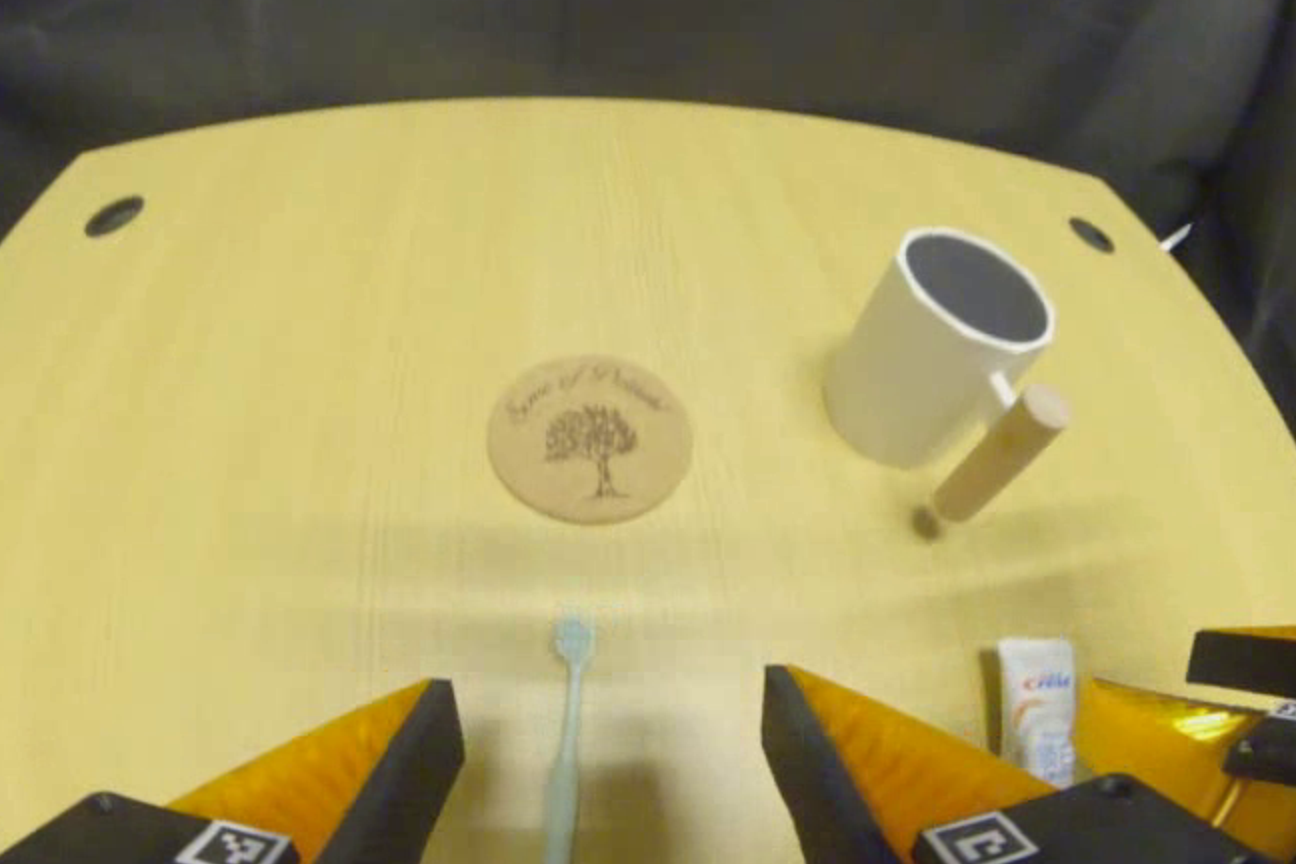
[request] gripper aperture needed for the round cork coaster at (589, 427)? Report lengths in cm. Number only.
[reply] 10.0
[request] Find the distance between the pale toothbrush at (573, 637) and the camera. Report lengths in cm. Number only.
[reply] 25.0
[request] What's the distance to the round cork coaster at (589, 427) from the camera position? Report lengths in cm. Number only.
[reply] 31.9
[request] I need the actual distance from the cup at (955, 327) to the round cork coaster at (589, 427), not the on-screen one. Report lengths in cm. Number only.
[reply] 18.1
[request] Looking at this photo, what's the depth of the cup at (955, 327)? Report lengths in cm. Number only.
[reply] 23.3
